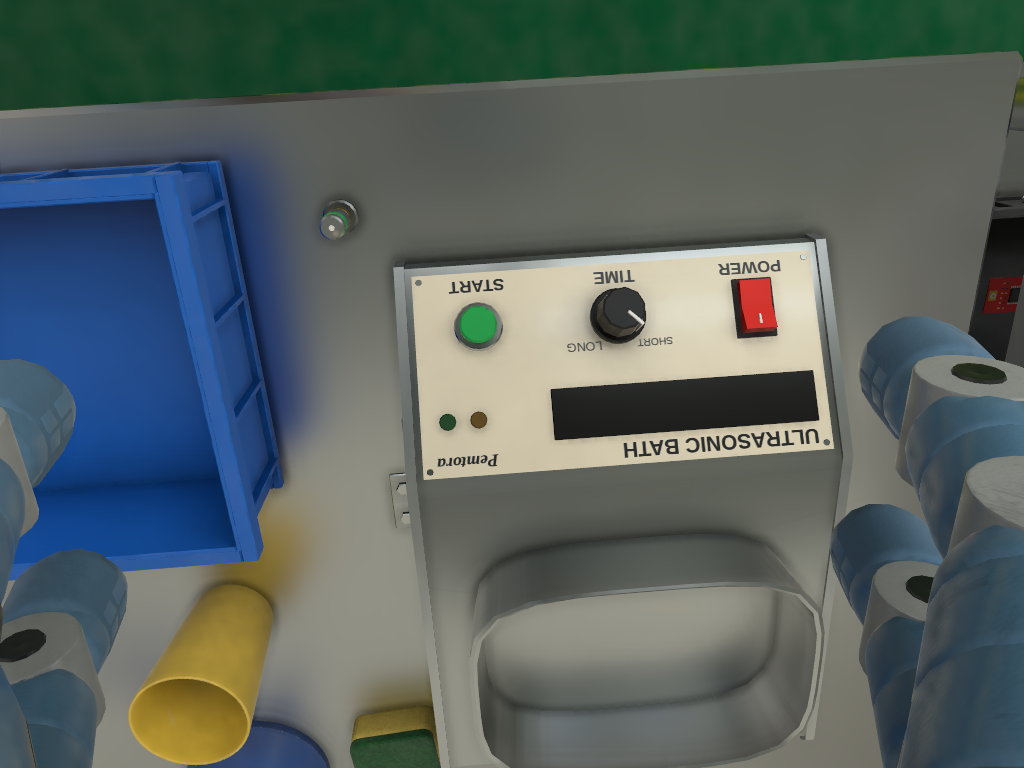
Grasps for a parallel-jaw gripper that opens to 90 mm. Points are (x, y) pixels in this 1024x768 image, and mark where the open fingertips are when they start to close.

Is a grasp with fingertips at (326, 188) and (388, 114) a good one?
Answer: No

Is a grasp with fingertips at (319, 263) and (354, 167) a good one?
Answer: Yes

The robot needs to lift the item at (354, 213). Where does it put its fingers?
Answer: [[322, 242], [358, 194]]

